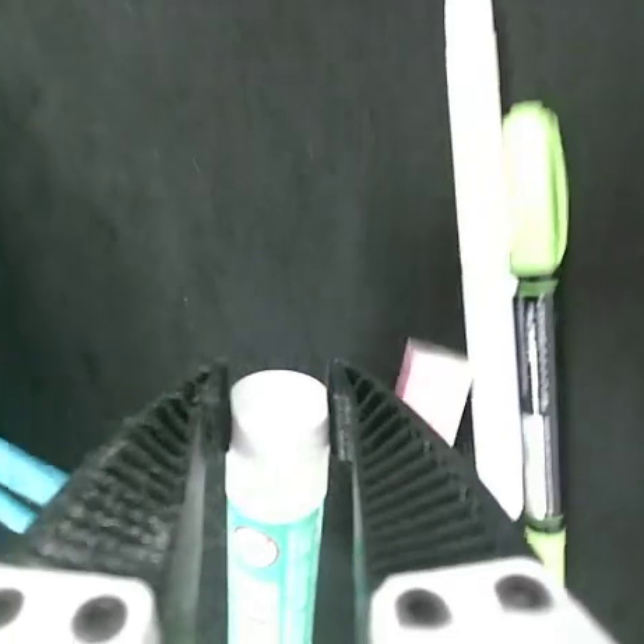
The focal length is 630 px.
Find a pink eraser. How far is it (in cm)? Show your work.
Pixel: (435, 389)
Opposite edges: (397, 382), (465, 401)
Size in the image = sqrt((465 - 397)**2 + (401 - 382)**2) = 71 px
Actual size ~ 1.9 cm
Distance = focal length * actual size / size in the image = 630 * 1.9 / 71 = 16.9 cm
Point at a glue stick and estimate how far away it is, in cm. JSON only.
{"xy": [278, 463], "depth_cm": 12.5}
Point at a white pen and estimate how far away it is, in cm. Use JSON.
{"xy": [478, 225], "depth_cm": 16.4}
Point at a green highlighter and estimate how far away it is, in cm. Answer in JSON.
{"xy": [535, 294], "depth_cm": 16.2}
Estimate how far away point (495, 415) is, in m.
0.169
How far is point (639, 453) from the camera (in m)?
0.175
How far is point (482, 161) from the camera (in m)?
0.162
